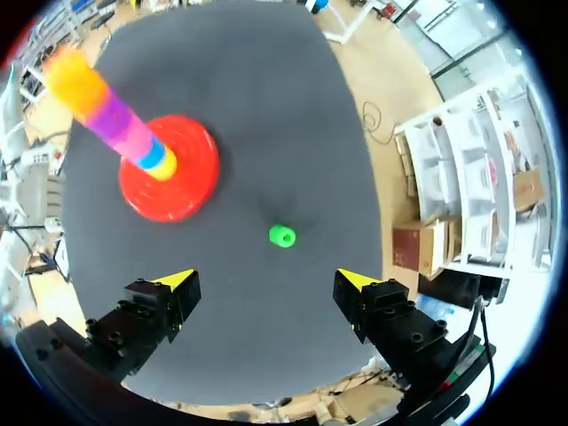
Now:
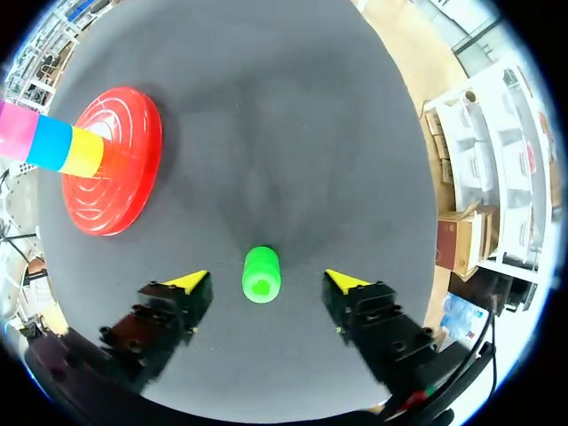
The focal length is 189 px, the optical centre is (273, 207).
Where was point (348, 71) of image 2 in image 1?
[330, 129]
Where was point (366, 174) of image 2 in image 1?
[335, 190]
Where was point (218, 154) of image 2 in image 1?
[258, 176]
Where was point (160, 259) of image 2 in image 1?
[216, 237]
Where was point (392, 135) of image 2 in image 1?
[352, 168]
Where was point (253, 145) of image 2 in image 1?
[277, 173]
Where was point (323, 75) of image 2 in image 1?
[315, 132]
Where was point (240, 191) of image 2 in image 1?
[271, 197]
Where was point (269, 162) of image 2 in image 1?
[285, 183]
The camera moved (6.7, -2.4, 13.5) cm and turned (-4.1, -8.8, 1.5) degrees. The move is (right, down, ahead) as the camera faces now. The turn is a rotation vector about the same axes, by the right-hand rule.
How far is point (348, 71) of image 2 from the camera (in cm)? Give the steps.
Match in image 1: (330, 129)
Lens distortion: too large to triangulate
Depth ≈ 15.2 cm
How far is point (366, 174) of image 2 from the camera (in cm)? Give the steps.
Match in image 1: (335, 190)
Lens distortion: too large to triangulate
Depth ≈ 15.5 cm
